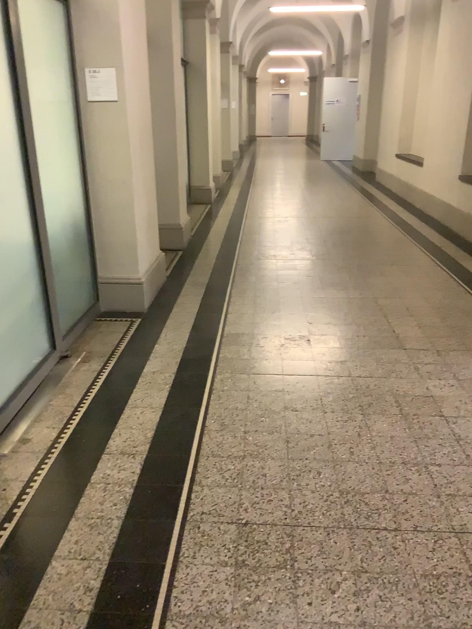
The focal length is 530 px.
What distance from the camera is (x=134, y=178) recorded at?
3.83 metres

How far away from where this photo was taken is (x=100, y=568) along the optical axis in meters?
1.79

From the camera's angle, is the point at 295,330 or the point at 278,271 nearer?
the point at 295,330

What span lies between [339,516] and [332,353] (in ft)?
4.81

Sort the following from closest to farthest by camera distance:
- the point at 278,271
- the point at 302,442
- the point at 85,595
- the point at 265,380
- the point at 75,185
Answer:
the point at 85,595 < the point at 302,442 < the point at 265,380 < the point at 75,185 < the point at 278,271

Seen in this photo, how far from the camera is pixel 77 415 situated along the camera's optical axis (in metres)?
2.69

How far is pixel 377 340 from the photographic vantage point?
3.56 meters

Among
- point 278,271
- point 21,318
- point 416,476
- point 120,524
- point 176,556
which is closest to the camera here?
point 176,556

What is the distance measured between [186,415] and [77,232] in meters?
1.64

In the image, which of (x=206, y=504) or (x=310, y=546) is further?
(x=206, y=504)

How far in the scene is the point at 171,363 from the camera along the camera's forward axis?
10.7 feet

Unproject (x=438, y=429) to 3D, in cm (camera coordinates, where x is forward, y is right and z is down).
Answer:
(257, 99, 56)

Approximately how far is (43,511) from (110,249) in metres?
2.33

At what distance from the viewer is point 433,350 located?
3.41 meters

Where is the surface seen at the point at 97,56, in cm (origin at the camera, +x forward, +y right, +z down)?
(352, -93, -174)

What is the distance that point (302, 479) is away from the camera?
2.23 metres

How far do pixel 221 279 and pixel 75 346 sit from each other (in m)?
1.70

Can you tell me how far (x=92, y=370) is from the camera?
315 cm

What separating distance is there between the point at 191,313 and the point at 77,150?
143cm

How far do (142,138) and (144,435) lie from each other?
2.28m

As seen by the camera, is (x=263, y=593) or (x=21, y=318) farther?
(x=21, y=318)

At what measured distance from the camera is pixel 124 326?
12.5 feet

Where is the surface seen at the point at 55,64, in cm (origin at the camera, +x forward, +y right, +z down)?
(318, -110, -153)
